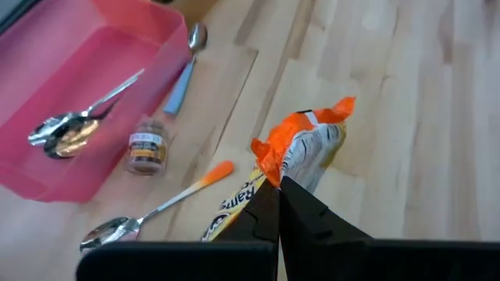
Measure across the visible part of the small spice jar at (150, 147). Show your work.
True size ~ 4.0 cm
Endpoints: (128, 145), (167, 150)
Apparent size = sqrt((167 - 128)**2 + (150 - 145)**2) = 39 px
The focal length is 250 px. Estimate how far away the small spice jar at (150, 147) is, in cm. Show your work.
Distance from the camera = focal length * true size / apparent size = 250 * 4.0 / 39 = 25.6 cm
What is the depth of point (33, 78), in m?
0.352
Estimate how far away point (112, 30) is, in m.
0.386
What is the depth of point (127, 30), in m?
0.379
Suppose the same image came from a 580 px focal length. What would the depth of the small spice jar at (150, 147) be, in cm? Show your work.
Distance from the camera = focal length * true size / apparent size = 580 * 4.0 / 39 = 59.5 cm
